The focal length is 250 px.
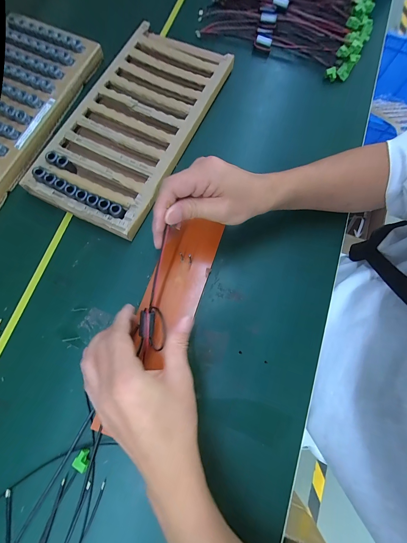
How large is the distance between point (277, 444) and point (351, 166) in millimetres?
350

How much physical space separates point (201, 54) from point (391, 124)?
0.695 metres

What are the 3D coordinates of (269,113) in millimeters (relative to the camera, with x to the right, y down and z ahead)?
(111, -267, 421)

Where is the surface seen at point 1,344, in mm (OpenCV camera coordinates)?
(-258, 93, 318)

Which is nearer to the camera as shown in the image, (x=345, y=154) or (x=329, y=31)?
(x=345, y=154)

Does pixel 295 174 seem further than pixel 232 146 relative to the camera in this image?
No

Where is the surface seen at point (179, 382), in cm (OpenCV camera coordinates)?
(-2.2, 10.2, 22.8)

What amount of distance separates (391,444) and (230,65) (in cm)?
56.5

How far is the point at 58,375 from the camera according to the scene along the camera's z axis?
0.313 m

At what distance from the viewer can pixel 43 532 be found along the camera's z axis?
0.270 meters

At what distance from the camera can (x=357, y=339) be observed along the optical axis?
0.332 m

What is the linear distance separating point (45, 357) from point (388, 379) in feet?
1.288

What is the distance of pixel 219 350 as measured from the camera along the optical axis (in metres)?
0.327

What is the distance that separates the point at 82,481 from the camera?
0.281 metres

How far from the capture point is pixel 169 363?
9.21 inches

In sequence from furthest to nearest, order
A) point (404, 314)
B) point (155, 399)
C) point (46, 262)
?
point (46, 262) > point (404, 314) > point (155, 399)

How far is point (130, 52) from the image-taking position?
421 mm

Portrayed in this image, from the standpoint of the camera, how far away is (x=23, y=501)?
0.278 meters

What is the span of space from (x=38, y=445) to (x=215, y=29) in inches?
27.76

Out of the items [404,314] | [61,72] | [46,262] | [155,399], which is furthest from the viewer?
[61,72]

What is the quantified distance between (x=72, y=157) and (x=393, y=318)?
46.8 cm

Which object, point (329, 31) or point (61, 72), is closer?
point (61, 72)

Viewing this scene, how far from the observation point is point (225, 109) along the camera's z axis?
0.418 metres
